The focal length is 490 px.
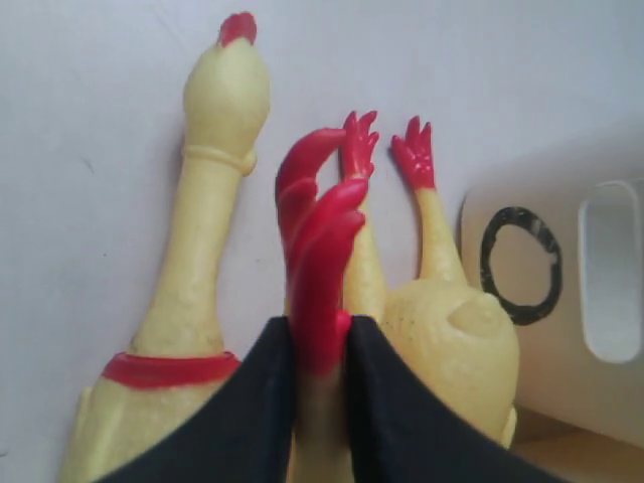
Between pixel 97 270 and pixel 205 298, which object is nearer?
pixel 205 298

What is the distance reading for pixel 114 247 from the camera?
9.02 inches

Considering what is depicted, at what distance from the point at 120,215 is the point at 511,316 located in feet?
0.691

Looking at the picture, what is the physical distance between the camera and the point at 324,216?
0.102 metres

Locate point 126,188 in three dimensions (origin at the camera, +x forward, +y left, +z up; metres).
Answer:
(0.234, 0.091, 0.015)

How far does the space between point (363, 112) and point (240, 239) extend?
0.112 m

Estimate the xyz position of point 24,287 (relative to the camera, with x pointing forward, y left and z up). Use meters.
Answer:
(0.211, 0.125, -0.028)

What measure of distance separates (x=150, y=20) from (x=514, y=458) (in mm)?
252

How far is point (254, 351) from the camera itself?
98 millimetres

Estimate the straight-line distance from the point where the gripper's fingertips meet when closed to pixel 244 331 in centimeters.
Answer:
13.9

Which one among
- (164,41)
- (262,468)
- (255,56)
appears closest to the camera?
(262,468)

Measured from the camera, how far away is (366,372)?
0.089m

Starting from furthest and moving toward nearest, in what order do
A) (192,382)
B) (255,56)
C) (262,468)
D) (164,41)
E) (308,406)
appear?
(164,41)
(255,56)
(192,382)
(308,406)
(262,468)

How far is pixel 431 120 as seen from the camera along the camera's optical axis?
0.329 meters

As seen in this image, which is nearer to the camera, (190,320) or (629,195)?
(190,320)

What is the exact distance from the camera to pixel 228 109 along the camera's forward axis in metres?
0.209

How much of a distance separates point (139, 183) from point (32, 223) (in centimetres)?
4.7

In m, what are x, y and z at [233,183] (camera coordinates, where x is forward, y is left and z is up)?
(0.214, 0.038, 0.016)

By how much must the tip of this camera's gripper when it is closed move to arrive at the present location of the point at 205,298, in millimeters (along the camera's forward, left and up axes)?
(80, 46, 0)

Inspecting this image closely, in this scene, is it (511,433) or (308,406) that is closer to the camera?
(308,406)

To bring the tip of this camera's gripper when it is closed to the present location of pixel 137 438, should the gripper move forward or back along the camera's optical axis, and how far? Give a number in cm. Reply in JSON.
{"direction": "forward", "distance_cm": 5.8}

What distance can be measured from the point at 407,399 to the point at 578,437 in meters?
0.287

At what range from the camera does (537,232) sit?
0.867 feet

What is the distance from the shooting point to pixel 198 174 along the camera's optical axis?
215 mm

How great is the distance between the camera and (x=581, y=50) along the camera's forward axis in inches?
16.43

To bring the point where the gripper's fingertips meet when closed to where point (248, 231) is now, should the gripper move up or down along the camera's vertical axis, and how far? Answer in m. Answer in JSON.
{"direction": "up", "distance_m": 0.026}

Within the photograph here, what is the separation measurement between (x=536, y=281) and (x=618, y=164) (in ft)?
0.230
